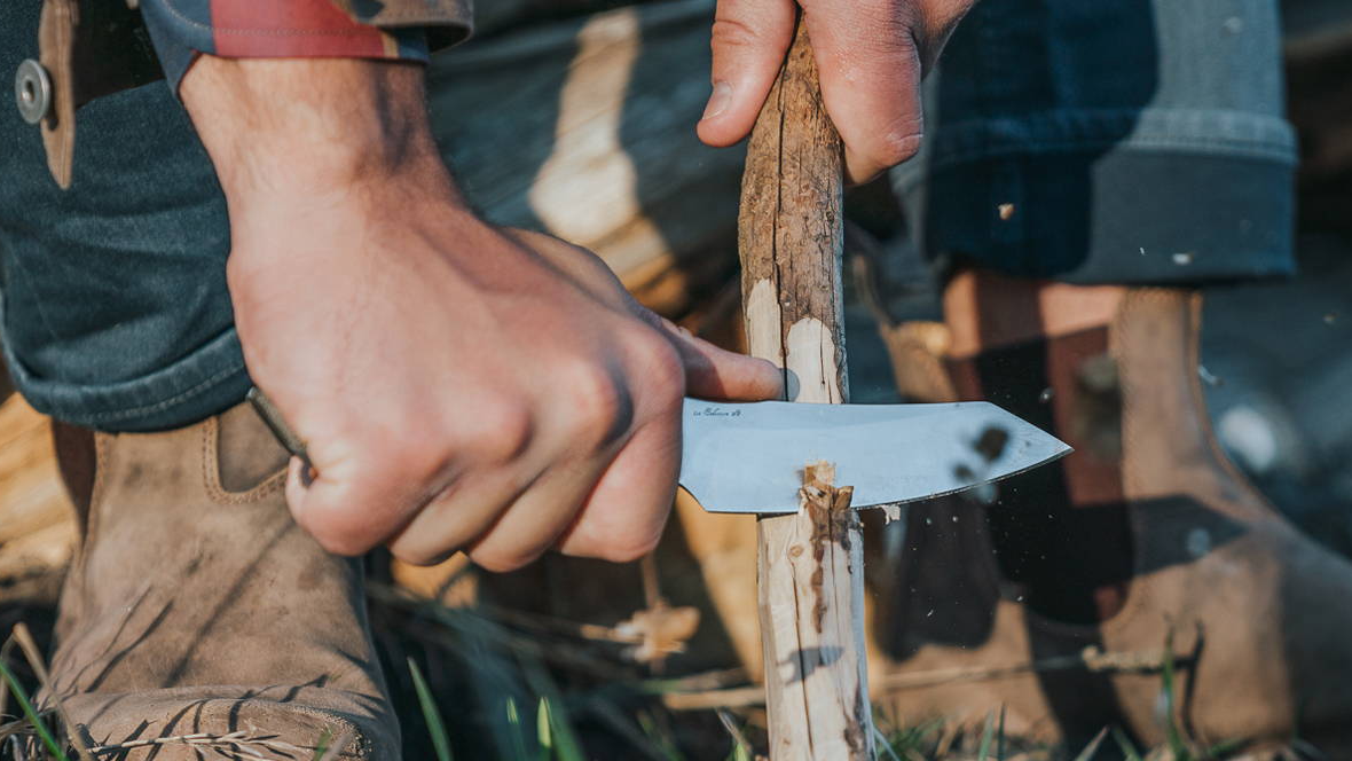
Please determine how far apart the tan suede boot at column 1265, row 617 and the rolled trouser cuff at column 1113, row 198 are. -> 15.9 cm.
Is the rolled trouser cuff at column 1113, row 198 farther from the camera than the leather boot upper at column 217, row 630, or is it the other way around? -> The rolled trouser cuff.
